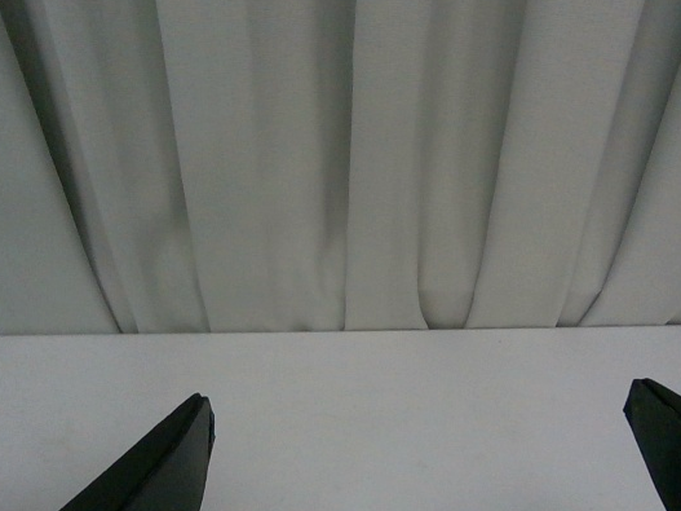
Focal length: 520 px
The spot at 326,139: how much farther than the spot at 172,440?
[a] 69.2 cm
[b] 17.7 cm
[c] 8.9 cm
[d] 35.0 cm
[d] 35.0 cm
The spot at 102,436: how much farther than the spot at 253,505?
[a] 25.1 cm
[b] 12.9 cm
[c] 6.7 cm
[c] 6.7 cm
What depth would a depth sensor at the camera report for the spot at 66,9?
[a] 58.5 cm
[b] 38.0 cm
[b] 38.0 cm
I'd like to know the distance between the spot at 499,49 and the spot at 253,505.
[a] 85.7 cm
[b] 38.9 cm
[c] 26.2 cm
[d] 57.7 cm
[b] 38.9 cm
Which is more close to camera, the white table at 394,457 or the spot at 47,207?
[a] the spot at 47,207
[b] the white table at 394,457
[b] the white table at 394,457
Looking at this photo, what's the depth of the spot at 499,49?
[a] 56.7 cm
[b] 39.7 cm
[b] 39.7 cm
